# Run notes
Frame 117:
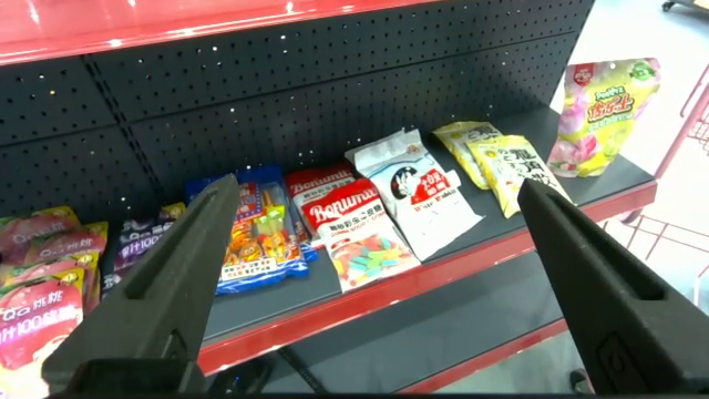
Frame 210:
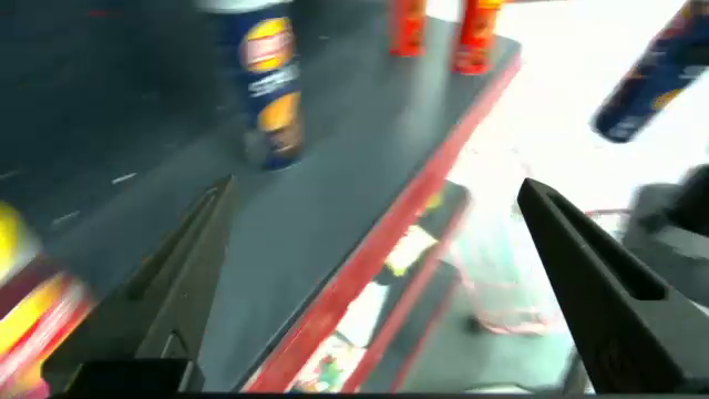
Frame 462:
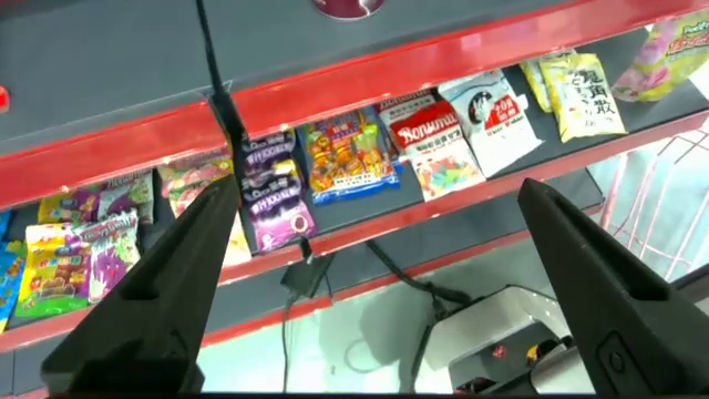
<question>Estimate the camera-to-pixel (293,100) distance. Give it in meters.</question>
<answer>about 0.29 metres</answer>
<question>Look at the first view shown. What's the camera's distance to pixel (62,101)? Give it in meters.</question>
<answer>about 0.50 metres</answer>
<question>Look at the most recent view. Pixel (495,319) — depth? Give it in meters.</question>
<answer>about 0.96 metres</answer>
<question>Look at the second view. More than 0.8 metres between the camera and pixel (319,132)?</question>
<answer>no</answer>
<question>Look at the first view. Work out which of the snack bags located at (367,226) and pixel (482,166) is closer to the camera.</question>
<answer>the snack bags located at (367,226)</answer>
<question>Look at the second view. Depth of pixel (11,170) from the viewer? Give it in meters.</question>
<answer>about 0.35 metres</answer>
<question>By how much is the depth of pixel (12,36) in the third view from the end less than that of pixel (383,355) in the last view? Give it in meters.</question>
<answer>0.88 metres</answer>
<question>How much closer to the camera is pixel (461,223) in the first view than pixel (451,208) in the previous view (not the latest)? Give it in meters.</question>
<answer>0.36 metres</answer>
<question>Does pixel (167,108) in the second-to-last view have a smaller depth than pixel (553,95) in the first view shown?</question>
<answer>yes</answer>
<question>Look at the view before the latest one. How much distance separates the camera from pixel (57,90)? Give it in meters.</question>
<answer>about 0.35 metres</answer>
